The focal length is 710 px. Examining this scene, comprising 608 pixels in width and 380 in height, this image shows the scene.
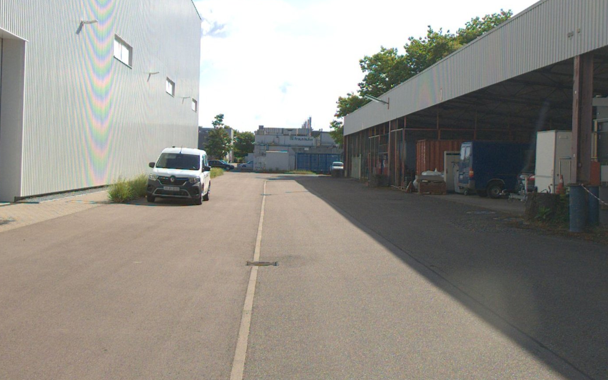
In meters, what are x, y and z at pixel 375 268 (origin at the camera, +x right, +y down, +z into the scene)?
(1.05, 1.10, 10.58)

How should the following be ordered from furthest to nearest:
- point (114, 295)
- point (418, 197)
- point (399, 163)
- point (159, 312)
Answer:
1. point (399, 163)
2. point (418, 197)
3. point (114, 295)
4. point (159, 312)

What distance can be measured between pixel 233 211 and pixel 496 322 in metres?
15.6

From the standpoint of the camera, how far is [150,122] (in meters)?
41.3

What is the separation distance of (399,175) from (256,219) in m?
22.4

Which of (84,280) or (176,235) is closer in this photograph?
(84,280)

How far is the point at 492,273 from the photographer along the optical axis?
9935 millimetres

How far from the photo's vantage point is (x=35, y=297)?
7674 millimetres

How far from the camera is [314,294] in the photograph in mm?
8528

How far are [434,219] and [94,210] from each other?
919cm

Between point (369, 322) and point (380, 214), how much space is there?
13.6 metres

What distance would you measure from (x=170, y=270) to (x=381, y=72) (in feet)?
221

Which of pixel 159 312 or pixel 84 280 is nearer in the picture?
pixel 159 312

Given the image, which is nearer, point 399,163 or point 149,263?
point 149,263

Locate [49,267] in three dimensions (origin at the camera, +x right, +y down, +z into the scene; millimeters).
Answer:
(-3416, 999, 9546)

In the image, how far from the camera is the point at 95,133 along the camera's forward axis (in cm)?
2833

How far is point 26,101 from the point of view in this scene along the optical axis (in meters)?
20.0

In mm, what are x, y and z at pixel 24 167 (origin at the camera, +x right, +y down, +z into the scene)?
(-7987, -615, 20193)

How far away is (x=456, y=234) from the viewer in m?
15.1

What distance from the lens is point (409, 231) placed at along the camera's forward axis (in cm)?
1570

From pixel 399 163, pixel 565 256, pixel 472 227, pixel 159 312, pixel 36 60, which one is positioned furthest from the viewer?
pixel 399 163

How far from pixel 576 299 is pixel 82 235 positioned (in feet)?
29.7

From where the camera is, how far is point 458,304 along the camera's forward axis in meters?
7.79
